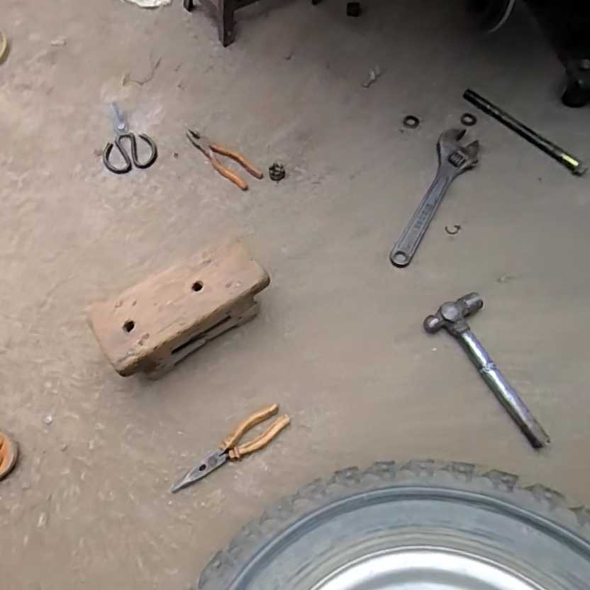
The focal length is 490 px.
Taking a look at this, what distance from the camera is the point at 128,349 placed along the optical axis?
26.44 inches

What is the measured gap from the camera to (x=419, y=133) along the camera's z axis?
3.227ft

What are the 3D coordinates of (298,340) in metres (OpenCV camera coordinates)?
(0.006, 0.073, 0.790)

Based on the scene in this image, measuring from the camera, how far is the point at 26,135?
99.5 cm

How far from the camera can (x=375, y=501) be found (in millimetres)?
562

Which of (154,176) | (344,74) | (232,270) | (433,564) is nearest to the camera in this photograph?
(433,564)

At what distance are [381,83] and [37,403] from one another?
2.935ft

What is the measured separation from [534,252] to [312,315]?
0.41 m

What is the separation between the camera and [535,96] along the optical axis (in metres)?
1.02

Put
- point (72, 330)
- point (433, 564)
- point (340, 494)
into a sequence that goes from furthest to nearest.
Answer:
point (72, 330) > point (340, 494) > point (433, 564)

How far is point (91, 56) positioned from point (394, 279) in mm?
863

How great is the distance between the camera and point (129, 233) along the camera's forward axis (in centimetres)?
89.6

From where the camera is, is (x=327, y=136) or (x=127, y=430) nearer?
(x=127, y=430)

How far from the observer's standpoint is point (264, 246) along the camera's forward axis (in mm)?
871

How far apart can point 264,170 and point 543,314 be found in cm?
56.4

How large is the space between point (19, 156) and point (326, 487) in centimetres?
85.6

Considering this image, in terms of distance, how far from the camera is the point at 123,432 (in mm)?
723

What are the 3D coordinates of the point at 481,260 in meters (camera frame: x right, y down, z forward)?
(0.329, -0.061, 0.854)

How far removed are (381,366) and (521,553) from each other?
32.6 cm

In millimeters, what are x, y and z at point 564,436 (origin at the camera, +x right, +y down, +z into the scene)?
(404, 213, 729)

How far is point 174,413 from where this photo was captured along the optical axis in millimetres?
736

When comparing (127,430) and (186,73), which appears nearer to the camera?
(127,430)
